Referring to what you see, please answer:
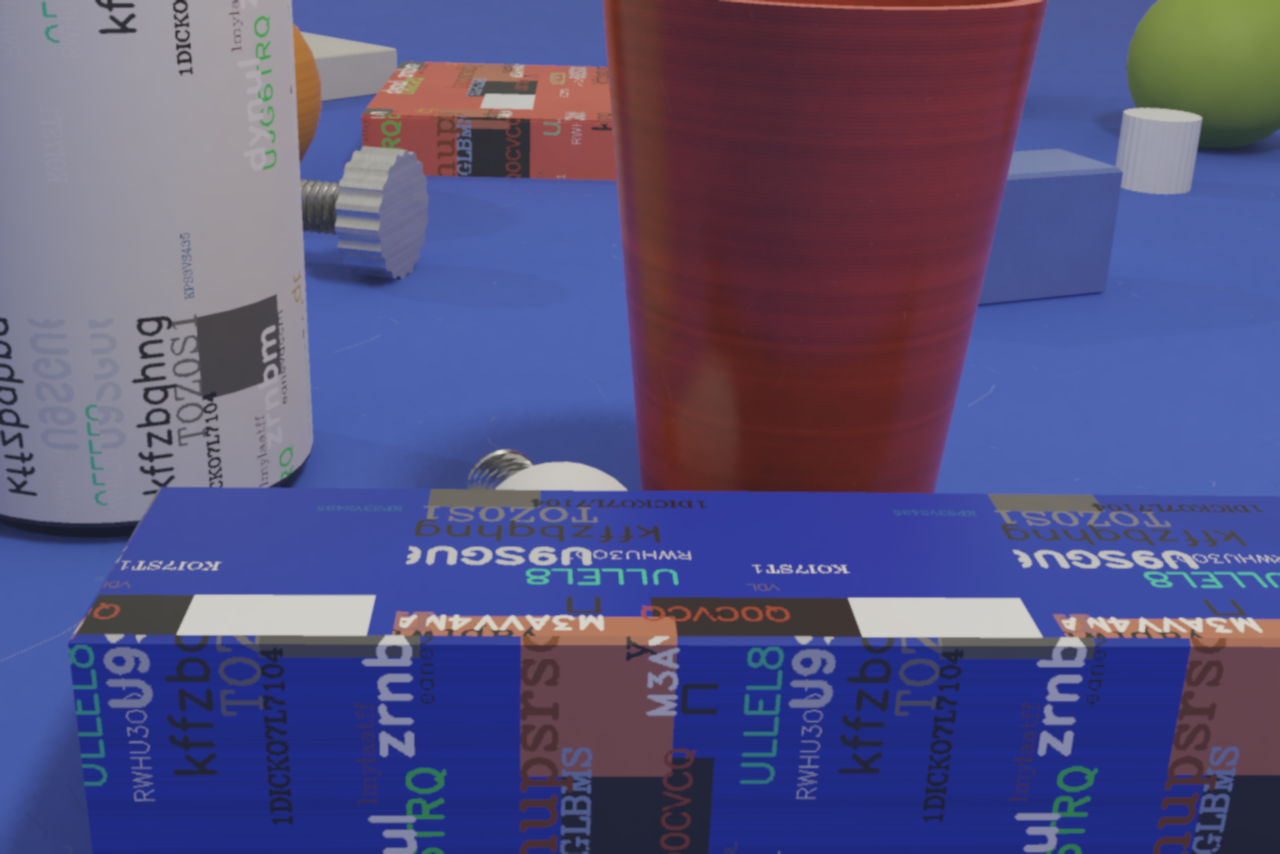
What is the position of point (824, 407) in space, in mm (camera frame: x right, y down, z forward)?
(31, -3, 256)

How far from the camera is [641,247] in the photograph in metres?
0.261

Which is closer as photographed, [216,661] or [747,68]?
[216,661]

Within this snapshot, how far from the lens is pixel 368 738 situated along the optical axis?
19.4 centimetres

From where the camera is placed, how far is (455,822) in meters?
0.199

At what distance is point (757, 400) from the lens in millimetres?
257

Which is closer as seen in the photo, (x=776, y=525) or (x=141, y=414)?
(x=776, y=525)

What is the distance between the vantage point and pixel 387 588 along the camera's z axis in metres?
0.201

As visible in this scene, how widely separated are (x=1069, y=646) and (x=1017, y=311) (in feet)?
0.898

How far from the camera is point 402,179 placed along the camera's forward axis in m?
0.455

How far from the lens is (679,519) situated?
0.224 metres

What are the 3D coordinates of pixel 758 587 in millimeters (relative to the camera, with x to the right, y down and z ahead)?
(16, 21, 205)

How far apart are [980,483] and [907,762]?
5.66 inches

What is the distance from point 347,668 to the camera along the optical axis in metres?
0.190

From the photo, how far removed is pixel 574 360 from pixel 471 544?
190 millimetres

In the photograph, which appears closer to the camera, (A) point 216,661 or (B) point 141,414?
(A) point 216,661

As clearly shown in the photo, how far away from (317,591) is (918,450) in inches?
4.51
